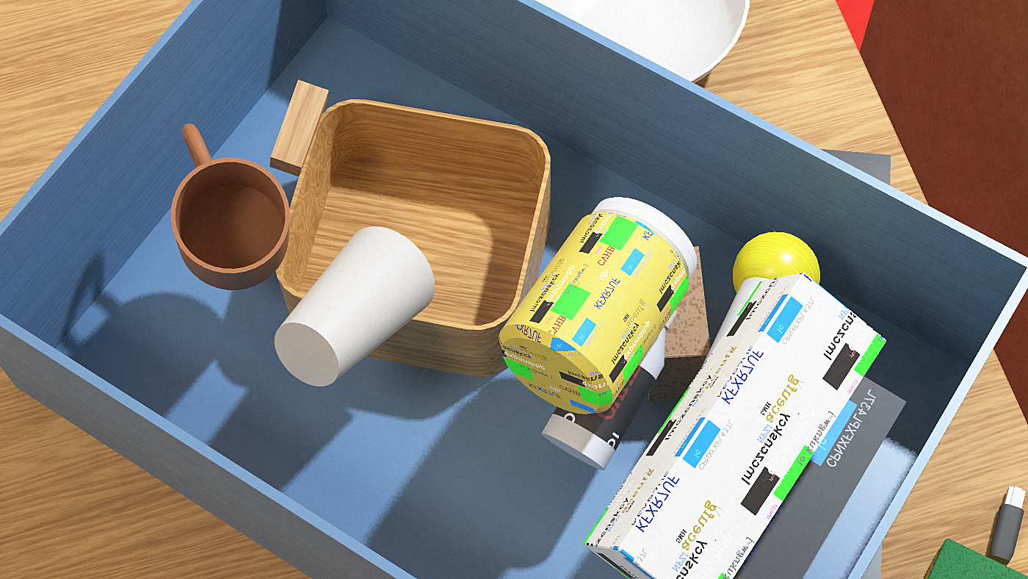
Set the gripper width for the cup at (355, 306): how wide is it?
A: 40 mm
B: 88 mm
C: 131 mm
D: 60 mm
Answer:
D
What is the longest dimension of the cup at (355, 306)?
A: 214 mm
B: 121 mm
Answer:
B
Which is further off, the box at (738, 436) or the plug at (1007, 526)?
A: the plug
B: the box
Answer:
A
